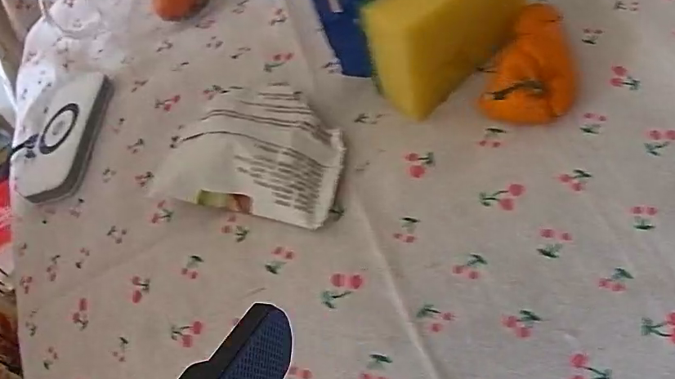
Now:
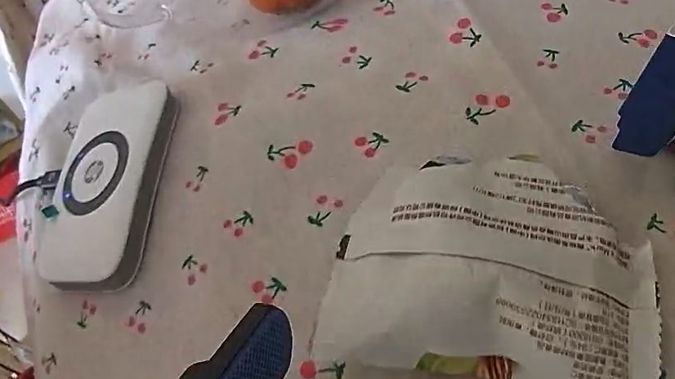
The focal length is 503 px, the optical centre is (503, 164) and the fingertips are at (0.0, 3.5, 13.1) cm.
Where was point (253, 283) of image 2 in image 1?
[137, 176]
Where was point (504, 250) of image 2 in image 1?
[241, 127]
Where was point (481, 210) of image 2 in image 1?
[238, 110]
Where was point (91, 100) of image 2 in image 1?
[59, 88]
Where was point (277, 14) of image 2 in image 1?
[175, 21]
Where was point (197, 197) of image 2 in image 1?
[116, 135]
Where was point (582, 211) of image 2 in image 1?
[298, 108]
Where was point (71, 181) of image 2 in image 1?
[45, 136]
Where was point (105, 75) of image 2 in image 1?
[69, 73]
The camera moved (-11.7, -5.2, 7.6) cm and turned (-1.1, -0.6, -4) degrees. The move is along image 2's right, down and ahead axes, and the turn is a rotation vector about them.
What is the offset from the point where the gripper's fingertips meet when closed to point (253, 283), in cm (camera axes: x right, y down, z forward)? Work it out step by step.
Match in image 1: (137, 176)
Lens distortion: too large to triangulate
Estimated depth ~ 15.2 cm
Right of the camera ~ -8.5 cm
Down from the camera ~ 4.0 cm
From the fingertips = (right, down, depth) - fingertips = (-8.5, 4.0, 15.2) - (0.0, 3.5, 13.1) = (-8.5, 0.5, 2.1) cm
Between the fingers? no
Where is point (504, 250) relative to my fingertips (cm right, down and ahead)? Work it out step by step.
Match in image 1: (241, 127)
Lens distortion: too large to triangulate
Estimated depth ~ 13.3 cm
Right of the camera = (x - centre x) * depth / focal length = (504 - 503) * 13.3 / 503 = 0.0 cm
Down from the camera = (y - centre y) * depth / focal length = (250 - 164) * 13.3 / 503 = 2.3 cm
From the fingertips = (right, down, depth) - fingertips = (0.0, 2.3, 13.3) - (0.0, 3.5, 13.1) = (0.0, -1.2, 0.2) cm
Between the fingers? maybe
